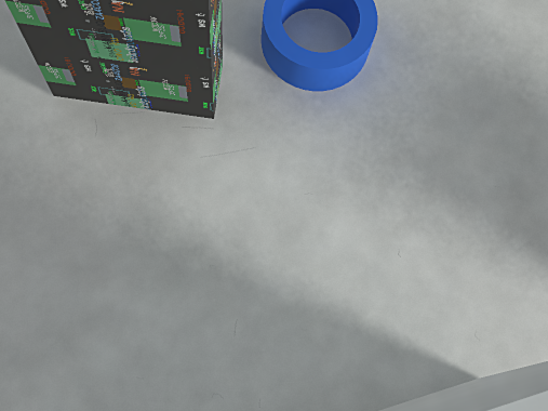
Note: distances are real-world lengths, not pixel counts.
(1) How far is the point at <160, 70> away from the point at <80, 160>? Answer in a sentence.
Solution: My estimate is 13.1 cm.
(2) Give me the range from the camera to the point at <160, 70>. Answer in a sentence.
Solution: I'd say 67.1 cm.
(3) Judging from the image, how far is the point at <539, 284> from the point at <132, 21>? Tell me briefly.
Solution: 44.0 cm
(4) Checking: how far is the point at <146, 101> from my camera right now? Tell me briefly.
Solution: About 73.6 cm.
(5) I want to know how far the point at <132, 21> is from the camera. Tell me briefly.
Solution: 59.6 cm, roughly.
